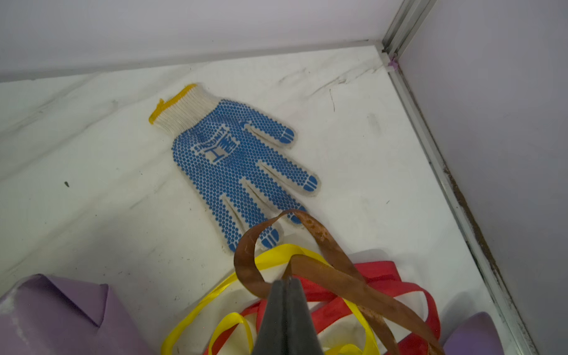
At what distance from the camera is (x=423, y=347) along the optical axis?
0.665 ft

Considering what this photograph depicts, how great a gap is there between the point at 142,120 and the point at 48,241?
151 millimetres

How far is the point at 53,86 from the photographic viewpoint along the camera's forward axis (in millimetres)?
271

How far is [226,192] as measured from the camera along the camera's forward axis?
0.242 meters

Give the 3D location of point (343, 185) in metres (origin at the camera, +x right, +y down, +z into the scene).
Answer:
(0.075, 0.009, 0.263)

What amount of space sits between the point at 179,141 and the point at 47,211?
0.488 ft

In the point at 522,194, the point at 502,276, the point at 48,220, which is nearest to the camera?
the point at 48,220

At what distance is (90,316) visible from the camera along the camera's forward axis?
156 millimetres

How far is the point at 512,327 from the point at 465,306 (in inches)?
2.61

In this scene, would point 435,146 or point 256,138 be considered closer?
point 256,138

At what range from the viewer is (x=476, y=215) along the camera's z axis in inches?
11.95

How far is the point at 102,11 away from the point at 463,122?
498 millimetres

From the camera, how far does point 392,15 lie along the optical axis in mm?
348

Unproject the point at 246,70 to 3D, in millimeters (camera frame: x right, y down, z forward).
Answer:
(-55, -148, 307)

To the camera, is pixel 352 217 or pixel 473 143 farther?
pixel 473 143

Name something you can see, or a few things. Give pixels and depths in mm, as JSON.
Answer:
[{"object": "brown ribbon", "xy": [245, 264], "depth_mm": 219}, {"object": "dotted glove", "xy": [228, 164], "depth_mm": 251}]

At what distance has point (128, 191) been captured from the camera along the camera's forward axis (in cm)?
23.8

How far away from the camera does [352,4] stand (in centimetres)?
31.6
